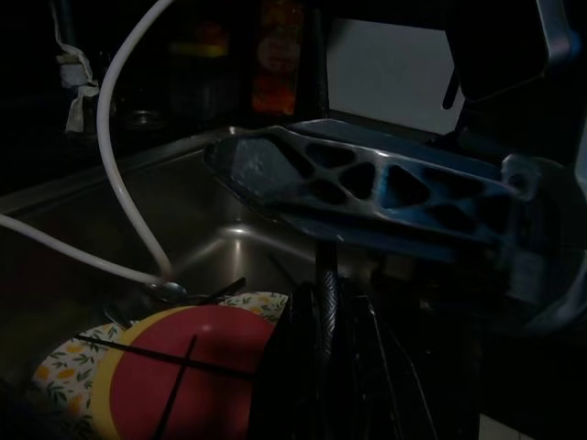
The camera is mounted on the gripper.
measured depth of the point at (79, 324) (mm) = 466
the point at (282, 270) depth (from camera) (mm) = 647
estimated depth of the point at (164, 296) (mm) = 551
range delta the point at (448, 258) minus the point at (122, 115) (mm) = -458
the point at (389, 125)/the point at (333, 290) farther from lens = point at (389, 125)
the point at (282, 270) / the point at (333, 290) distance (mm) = 562
